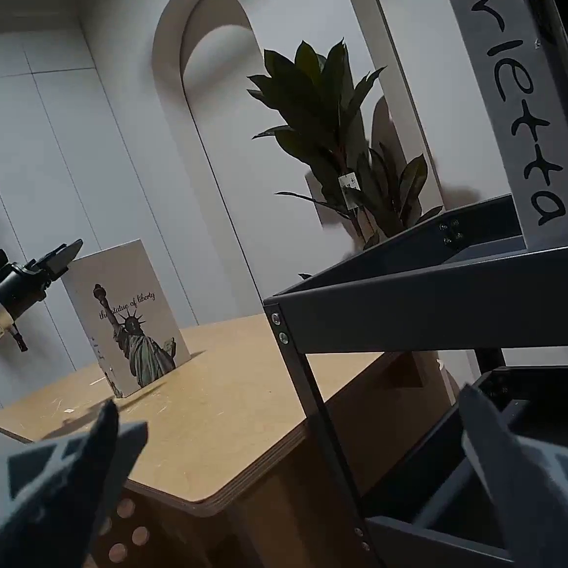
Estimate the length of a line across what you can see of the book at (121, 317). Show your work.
Physical size ≈ 17.4 cm
Endpoints: (86, 333), (165, 299)
Apparent size = √((165 − 86)² + (333 − 299)²) = 86 px
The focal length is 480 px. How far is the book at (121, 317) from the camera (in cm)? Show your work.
Distance from the camera = focal length × physical size / apparent size = 480 × 17.4 / 86 = 97.1 cm
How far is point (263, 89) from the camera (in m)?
1.637
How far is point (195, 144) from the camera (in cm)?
265.1
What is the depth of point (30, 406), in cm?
116.2
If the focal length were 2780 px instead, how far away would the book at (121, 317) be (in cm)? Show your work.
Distance from the camera = focal length × physical size / apparent size = 2780 × 17.4 / 86 = 562.5 cm
